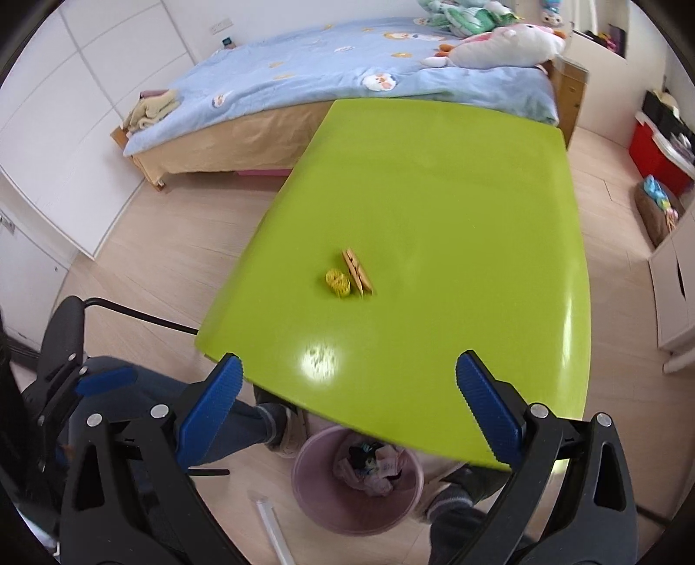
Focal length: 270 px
Between the wastebasket seen at (356, 478) and the clothespin seen at (358, 272), what's the distance, in millimetres? Digits only.
469
Is point (370, 254) more than 500 mm from where the picture was taken? Answer yes or no.
no
Point (219, 159): how much farther than point (412, 499), in millimetres? Digits only.
569
Which of the wastebasket seen at (356, 478) and the clothespin seen at (358, 272) is at the front, depth-wise?
clothespin
depth of point (311, 397)
(in millimetres) Digits only.
240
